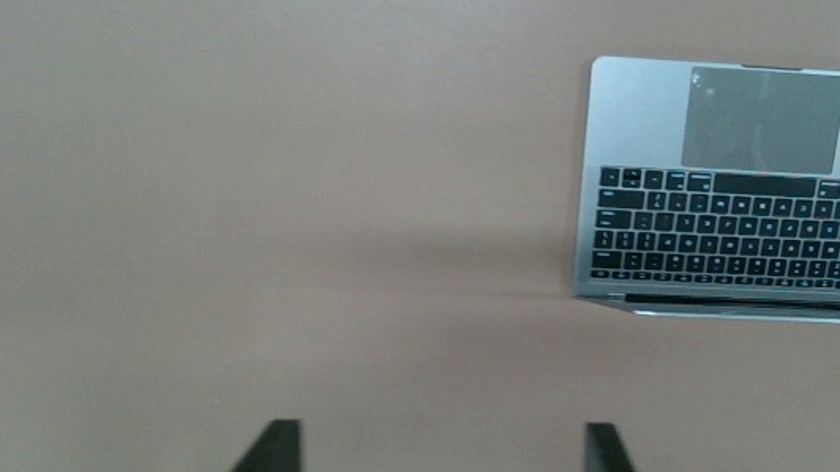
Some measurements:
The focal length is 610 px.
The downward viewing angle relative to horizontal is 75 degrees.
